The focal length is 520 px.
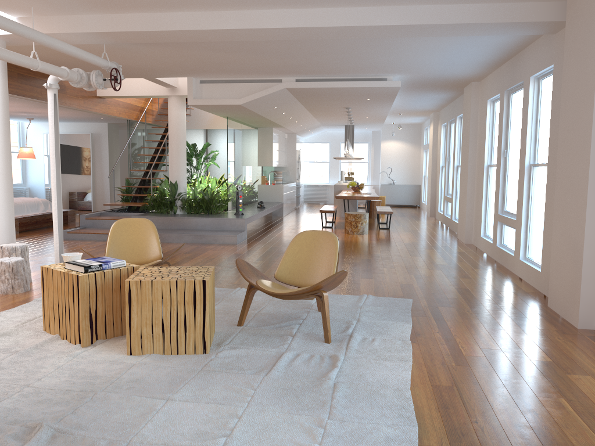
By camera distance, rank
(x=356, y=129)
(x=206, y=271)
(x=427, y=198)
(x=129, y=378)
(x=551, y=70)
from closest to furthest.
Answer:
(x=129, y=378) < (x=206, y=271) < (x=551, y=70) < (x=427, y=198) < (x=356, y=129)

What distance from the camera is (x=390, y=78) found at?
809 centimetres

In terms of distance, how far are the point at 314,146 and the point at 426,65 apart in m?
11.1

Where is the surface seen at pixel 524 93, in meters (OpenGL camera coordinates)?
(2.69, 1.53, -6.11)

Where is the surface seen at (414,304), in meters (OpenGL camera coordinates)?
(1.11, -0.77, -4.87)

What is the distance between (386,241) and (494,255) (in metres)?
2.05

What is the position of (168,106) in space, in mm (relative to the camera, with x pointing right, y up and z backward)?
(-2413, 2184, -9661)

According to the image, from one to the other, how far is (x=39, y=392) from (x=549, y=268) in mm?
4611

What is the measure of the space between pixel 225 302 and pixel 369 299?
1374mm

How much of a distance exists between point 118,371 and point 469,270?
467 centimetres

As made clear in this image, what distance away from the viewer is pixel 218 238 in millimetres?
8490

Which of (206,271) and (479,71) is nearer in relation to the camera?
(206,271)

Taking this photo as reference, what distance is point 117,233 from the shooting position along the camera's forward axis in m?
5.19

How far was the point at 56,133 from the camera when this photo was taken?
579 centimetres

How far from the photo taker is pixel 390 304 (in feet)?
15.8

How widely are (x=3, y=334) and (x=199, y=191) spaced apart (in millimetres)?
6396

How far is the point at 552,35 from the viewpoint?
5.24 meters

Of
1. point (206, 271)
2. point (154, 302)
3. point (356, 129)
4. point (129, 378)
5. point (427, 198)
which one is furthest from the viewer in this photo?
point (356, 129)

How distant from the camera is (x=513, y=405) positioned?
110 inches

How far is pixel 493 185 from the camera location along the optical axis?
25.5ft

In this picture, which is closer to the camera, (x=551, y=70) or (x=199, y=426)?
(x=199, y=426)

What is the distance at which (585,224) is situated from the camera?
4066 millimetres

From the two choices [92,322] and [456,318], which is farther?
[456,318]
